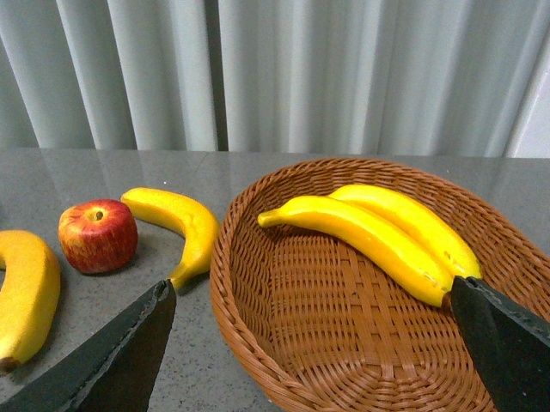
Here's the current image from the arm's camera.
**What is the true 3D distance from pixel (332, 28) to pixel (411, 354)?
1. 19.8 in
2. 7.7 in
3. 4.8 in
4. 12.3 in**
1

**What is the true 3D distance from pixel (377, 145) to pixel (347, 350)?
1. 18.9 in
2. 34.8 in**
1

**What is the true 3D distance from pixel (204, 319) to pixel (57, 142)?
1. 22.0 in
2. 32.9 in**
1

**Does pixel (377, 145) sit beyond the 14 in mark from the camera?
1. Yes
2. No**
1

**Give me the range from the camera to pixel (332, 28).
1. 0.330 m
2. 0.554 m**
2

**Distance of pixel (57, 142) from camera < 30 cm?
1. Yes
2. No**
2

